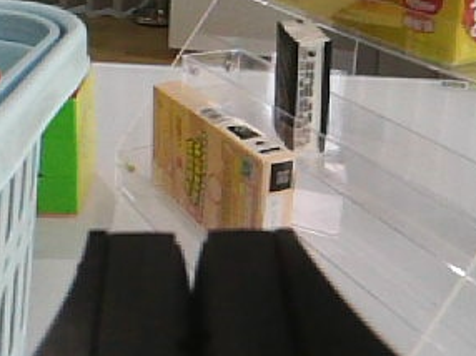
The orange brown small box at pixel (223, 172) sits 21 inches from the camera.
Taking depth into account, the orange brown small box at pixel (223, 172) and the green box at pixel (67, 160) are 5 inches apart.
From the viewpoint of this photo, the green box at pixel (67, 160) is 23 inches away.
